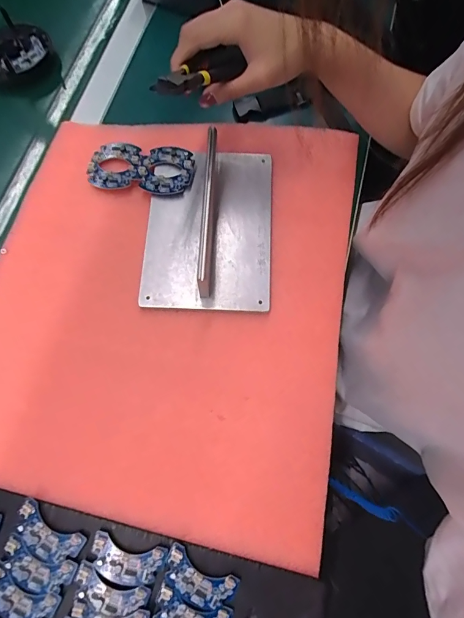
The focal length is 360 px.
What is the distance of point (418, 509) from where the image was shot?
71.9cm

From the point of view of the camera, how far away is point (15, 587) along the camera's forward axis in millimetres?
304

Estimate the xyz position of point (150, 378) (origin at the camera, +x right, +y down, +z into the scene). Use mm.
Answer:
(-85, 73, 371)

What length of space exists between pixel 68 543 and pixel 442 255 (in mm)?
389

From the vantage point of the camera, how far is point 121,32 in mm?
542

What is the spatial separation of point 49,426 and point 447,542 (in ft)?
1.172

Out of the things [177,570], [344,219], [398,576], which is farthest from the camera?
[398,576]

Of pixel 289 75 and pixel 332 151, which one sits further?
pixel 332 151

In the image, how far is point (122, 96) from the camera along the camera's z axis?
505 millimetres

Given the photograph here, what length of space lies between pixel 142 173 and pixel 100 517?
36.5 centimetres

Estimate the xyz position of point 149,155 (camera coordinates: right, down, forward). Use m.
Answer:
(-0.100, -0.186, 0.433)

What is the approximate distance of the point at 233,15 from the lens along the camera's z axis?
317 mm

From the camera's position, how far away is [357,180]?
1.475ft

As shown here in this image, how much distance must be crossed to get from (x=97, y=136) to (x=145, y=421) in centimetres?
35.1

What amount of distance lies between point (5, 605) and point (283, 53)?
54.5 centimetres

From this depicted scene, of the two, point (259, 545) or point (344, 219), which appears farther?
point (344, 219)

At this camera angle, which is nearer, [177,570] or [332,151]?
[177,570]

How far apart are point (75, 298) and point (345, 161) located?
0.371 m

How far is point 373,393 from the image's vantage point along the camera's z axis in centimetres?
38.7

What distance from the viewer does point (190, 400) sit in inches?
14.35

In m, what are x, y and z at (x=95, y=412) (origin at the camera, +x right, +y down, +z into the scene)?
(-0.137, 0.104, 0.357)

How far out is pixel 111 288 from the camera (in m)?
0.402

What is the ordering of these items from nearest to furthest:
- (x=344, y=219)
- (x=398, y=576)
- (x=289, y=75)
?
(x=289, y=75) < (x=344, y=219) < (x=398, y=576)
